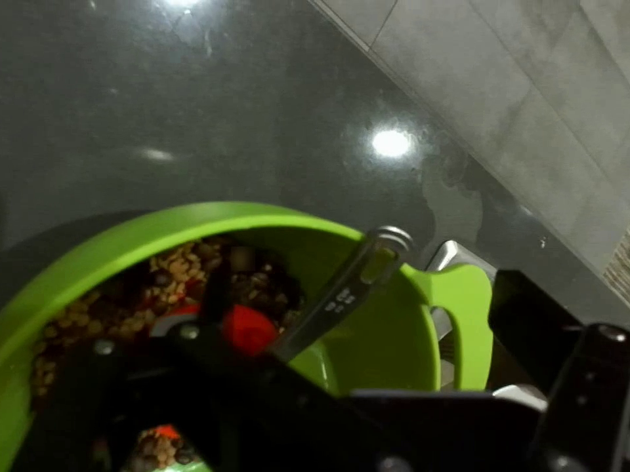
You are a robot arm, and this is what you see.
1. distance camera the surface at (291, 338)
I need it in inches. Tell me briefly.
Approximately 7 inches.
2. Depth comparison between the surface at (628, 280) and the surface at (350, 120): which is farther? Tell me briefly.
The surface at (628, 280) lies farther out.
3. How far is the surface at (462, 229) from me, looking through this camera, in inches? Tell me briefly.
The camera is 13 inches from the surface at (462, 229).
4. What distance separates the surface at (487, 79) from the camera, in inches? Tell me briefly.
I'd estimate 58 inches.
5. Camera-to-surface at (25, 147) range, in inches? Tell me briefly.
I'd estimate 7 inches.
